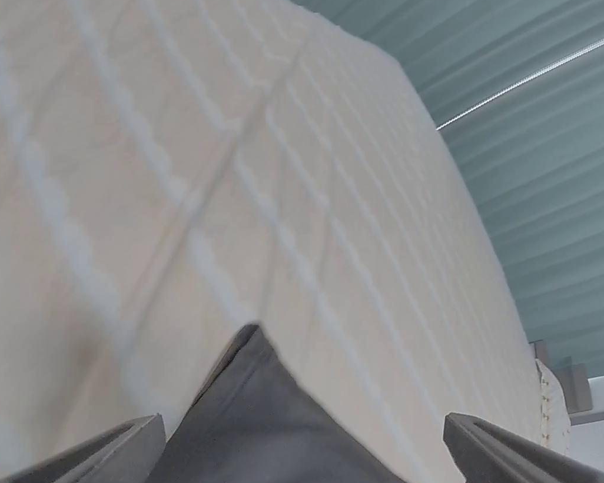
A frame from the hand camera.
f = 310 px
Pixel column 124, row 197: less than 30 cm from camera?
yes

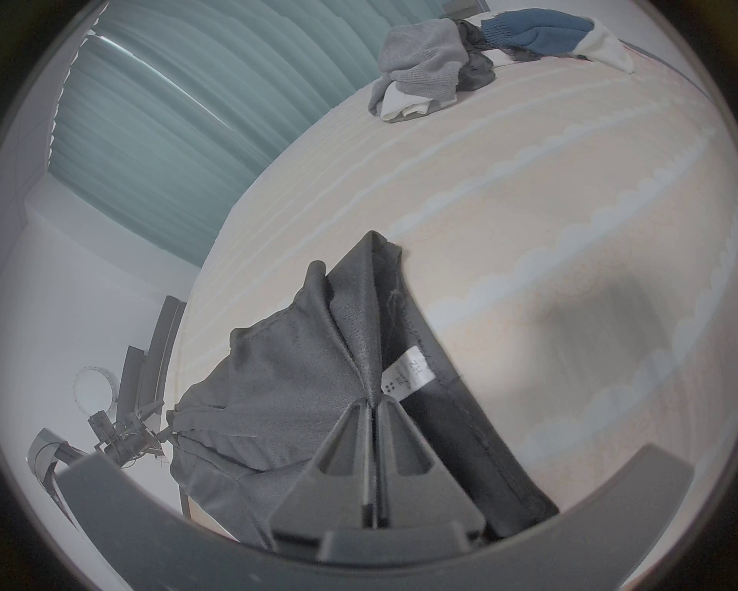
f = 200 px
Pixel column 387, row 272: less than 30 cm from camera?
yes

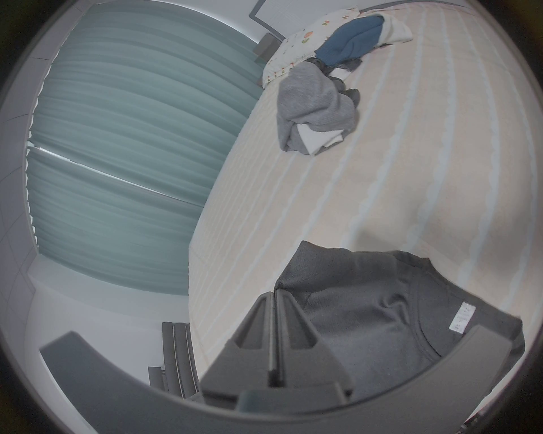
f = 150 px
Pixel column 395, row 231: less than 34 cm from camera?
yes

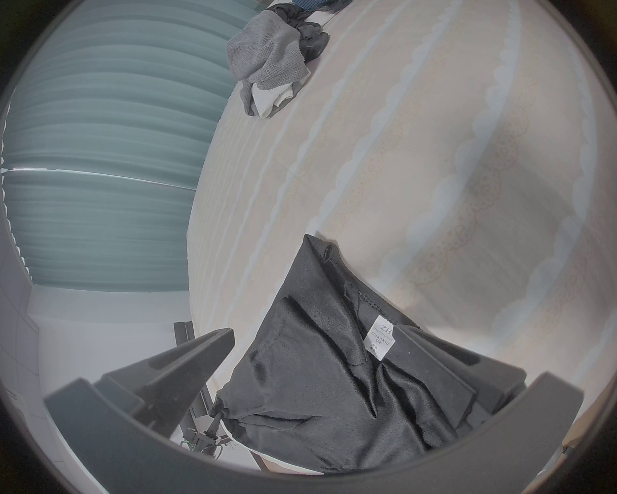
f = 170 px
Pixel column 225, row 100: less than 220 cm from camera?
yes

